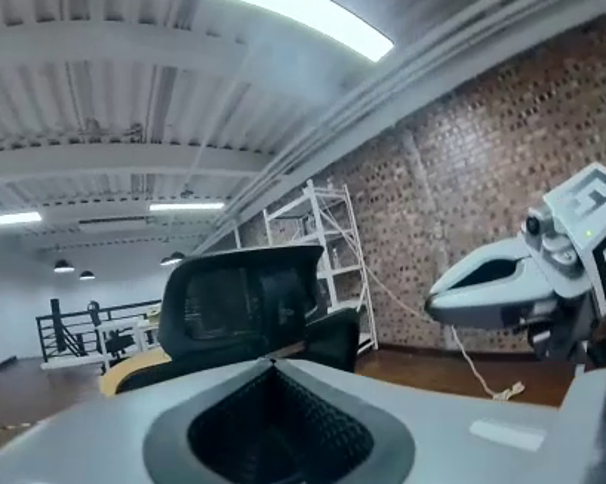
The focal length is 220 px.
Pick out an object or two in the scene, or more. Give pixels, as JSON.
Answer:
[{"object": "chair", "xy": [245, 301]}]

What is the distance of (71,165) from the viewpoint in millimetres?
1715

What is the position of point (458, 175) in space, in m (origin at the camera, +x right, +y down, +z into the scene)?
(1.437, -0.615, 1.851)

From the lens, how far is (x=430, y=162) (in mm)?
2037

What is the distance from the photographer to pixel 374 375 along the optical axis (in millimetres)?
2008

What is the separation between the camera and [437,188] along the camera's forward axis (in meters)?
2.013

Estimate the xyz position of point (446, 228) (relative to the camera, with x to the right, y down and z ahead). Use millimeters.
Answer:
(1371, -135, 1987)

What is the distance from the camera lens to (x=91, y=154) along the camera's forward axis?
6.129 ft

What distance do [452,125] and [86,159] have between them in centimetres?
390.6

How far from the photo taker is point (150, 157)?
2.360 metres

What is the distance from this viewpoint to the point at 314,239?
8.114ft

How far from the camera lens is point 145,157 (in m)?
2.323

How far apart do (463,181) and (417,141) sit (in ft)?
2.020
